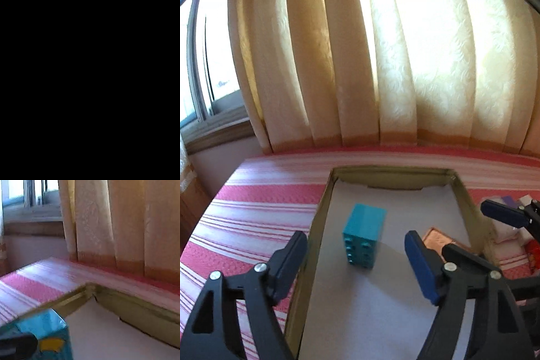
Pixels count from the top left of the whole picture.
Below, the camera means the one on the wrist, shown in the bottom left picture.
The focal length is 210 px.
please estimate depth for the brick located at (50, 353)
Give it in inches.
7 inches
the depth at the surface at (138, 296) in inches?
14 inches
which one closer to camera, the surface at (42, 200) or the surface at (146, 285)?
the surface at (146, 285)
The surface at (157, 290) — depth in inches?
14 inches
how far between the surface at (138, 296) and the brick located at (50, 353)
Give it in inches.
9 inches
What depth does the camera see the surface at (66, 233) at in inches?
21 inches
Give the depth of the surface at (25, 348) relative to the camera. Give it in inches.
5 inches
